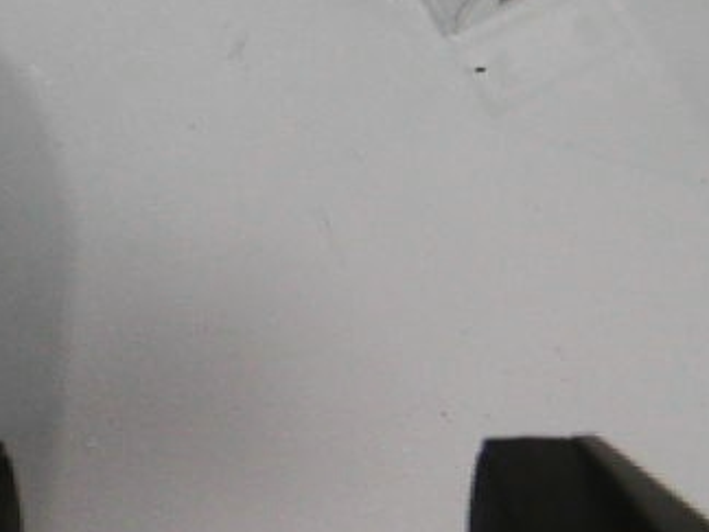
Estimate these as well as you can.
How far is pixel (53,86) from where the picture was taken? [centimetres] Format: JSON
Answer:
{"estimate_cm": 29.8}
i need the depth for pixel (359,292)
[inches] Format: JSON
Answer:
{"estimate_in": 12.0}
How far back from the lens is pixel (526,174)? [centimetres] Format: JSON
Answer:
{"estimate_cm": 32.3}
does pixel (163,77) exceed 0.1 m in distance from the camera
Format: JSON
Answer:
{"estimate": true}
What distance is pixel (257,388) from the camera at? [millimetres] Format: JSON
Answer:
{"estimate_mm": 291}
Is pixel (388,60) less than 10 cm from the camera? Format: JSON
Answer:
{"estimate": false}
